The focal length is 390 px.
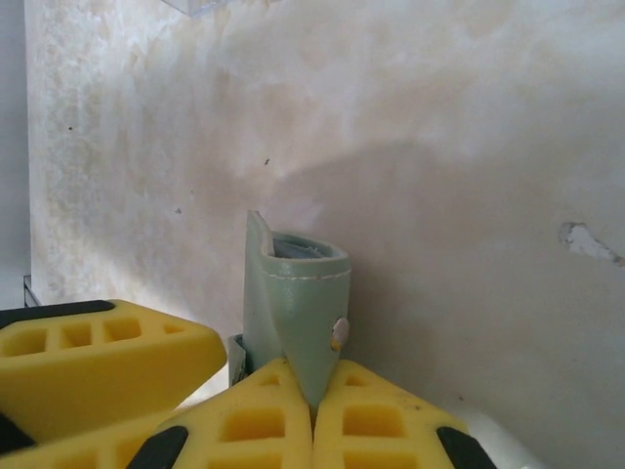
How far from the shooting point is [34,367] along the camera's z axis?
0.10m

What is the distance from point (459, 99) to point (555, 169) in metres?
0.03

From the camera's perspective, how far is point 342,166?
0.400ft

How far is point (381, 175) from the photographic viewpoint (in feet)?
0.37

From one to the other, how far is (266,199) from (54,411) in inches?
3.69

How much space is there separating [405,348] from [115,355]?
0.264 ft

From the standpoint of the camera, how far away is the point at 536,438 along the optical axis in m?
0.09

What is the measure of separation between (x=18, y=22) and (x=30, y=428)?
23.69 inches

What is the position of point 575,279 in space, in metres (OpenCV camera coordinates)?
(0.054, 0.009, 0.079)

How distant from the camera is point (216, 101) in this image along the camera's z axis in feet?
0.56

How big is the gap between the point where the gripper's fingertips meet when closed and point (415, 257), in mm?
42

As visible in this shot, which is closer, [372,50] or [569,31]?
[569,31]

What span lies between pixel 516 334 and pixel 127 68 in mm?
262

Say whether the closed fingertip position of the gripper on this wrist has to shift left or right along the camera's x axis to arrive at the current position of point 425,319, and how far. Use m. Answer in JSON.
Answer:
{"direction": "right", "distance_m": 0.030}

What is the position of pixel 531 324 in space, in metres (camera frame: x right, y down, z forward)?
(0.049, 0.019, 0.085)

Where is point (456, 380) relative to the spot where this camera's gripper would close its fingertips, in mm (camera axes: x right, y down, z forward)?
(36, 1, 5)

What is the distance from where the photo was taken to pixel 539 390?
0.277 ft

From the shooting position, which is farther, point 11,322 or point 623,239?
point 11,322

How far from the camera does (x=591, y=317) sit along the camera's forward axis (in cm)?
7.7

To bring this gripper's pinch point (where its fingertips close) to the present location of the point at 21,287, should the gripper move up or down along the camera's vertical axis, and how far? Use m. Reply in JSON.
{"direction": "down", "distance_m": 0.037}

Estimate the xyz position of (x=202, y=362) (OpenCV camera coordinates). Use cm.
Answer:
(-3.4, 3.9, 12.0)

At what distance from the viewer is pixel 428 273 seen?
103 millimetres

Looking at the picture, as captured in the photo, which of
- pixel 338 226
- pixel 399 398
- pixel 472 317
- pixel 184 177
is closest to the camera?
pixel 399 398

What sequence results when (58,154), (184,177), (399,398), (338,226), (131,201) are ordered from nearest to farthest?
(399,398) < (338,226) < (184,177) < (131,201) < (58,154)

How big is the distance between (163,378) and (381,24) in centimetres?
12.2

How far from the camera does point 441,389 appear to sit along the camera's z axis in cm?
10.1

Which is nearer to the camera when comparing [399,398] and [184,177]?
[399,398]
